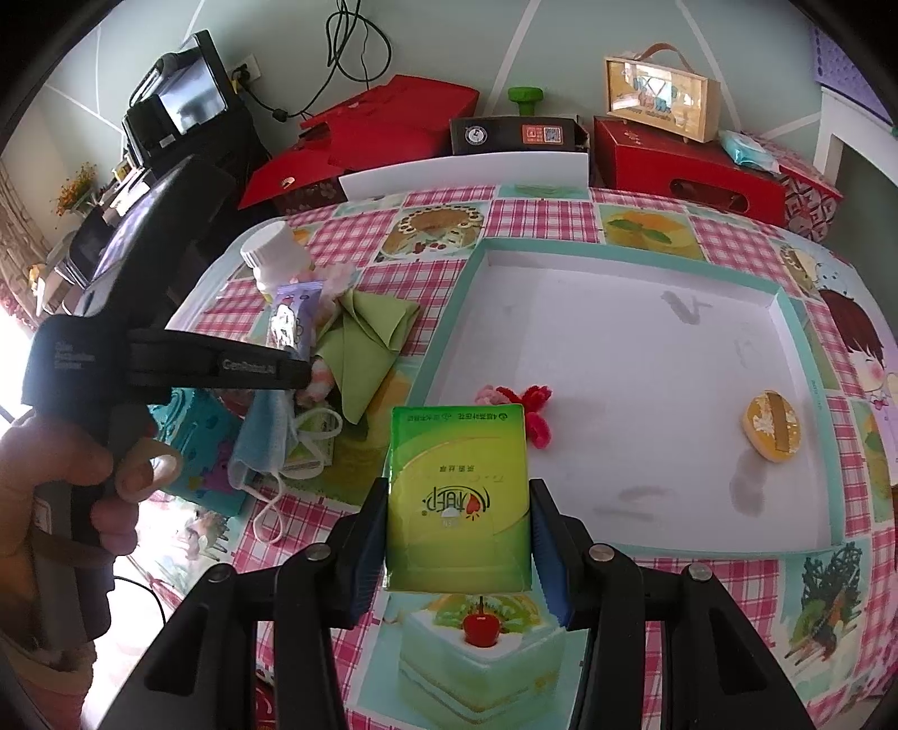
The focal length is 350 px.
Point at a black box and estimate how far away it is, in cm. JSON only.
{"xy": [517, 135], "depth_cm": 37.7}
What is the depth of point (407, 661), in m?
0.145
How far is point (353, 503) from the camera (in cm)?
20.8
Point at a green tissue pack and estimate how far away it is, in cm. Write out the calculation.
Pixel: (458, 500)
Endpoints: (388, 503), (529, 499)
Size in the image = sqrt((529 - 388)**2 + (503 - 499)**2) = 141 px
Real size ~ 4.3 cm
Depth = focal length * real size / size in the image = 350 * 4.3 / 141 = 10.7 cm
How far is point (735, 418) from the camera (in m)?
0.175
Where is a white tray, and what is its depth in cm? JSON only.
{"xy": [618, 348], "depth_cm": 22.4}
